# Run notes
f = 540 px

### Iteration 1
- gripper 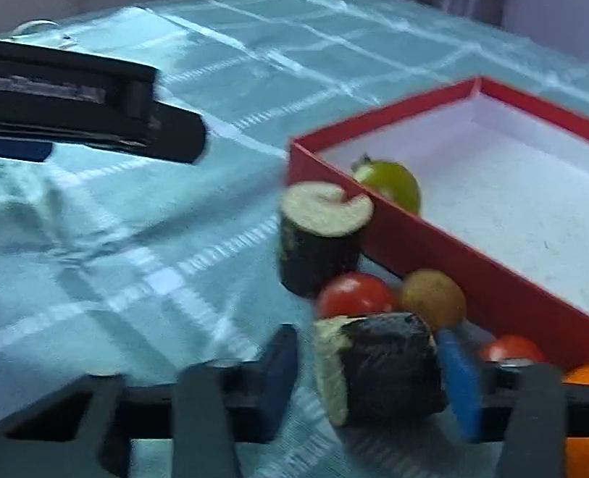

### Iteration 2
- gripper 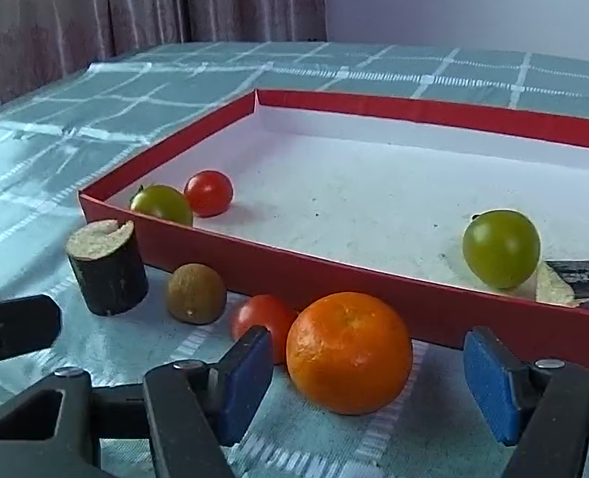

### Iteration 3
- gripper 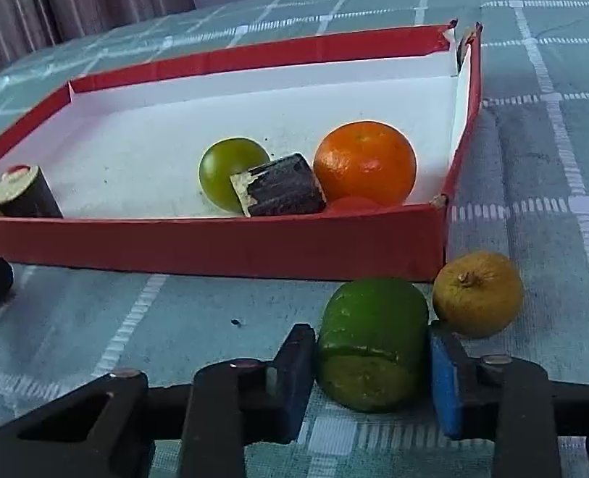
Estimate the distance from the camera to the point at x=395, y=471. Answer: ~0.139 m
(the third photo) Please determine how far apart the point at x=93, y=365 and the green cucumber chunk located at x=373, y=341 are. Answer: ~0.123 m
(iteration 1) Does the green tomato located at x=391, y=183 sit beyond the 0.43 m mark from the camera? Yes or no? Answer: No
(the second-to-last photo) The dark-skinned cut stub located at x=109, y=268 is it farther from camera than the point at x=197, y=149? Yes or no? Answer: No
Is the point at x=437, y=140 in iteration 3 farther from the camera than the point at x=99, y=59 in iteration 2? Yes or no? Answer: No
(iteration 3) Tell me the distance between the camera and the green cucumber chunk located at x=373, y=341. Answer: ~0.129 m
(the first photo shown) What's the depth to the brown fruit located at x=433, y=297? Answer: ~0.186 m
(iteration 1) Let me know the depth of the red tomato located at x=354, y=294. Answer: ~0.183 m
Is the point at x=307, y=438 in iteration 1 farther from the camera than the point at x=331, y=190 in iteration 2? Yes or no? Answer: No
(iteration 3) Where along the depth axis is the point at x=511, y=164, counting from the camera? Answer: ~0.237 m
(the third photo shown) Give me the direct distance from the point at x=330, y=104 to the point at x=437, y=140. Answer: ~0.086 m
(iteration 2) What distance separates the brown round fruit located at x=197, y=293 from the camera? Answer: ~0.225 m
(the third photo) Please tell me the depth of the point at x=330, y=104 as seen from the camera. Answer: ~0.327 m
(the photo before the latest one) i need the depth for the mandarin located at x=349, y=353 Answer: ~0.171 m
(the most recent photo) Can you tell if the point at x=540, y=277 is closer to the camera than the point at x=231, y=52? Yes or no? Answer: Yes
